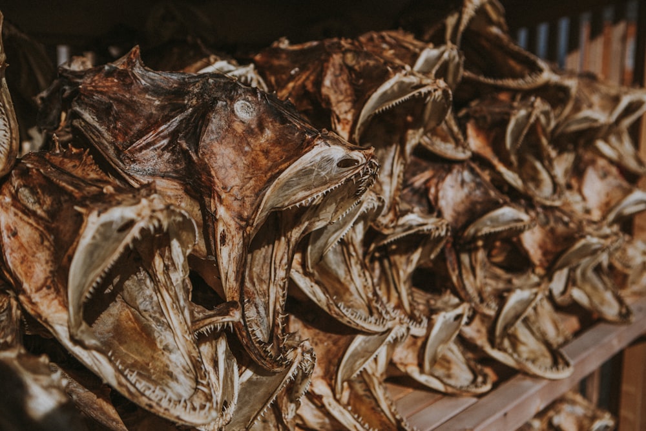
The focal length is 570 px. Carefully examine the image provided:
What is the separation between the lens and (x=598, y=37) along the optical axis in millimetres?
1892

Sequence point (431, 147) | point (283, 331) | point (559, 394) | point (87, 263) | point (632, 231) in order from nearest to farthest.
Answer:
point (87, 263), point (283, 331), point (431, 147), point (559, 394), point (632, 231)

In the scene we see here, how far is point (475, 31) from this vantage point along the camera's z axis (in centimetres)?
122

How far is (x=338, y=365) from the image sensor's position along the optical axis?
83 cm

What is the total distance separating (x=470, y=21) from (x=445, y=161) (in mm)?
313

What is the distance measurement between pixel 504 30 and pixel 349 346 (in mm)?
812

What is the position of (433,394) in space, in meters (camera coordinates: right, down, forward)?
(0.21, 0.34, 1.07)

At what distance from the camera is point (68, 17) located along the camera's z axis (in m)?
0.99

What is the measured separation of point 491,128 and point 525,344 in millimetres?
477

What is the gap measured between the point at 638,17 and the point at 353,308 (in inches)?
59.8

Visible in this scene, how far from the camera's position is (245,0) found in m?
1.20

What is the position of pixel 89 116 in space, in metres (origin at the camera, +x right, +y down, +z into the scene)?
(-0.25, -0.11, 0.62)

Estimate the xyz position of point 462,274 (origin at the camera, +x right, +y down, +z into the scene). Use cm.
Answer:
(27, 12, 111)

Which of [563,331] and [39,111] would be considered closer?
[39,111]

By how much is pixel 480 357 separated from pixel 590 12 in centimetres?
127

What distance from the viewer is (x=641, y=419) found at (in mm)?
1862

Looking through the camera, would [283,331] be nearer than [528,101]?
Yes

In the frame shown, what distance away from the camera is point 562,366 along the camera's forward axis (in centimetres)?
123

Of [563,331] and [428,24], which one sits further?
[563,331]

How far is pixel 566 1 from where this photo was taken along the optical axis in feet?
5.57

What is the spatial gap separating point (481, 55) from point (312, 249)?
0.77m

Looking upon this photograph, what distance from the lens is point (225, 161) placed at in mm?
601

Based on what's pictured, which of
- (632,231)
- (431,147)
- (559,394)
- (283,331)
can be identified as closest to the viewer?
(283,331)
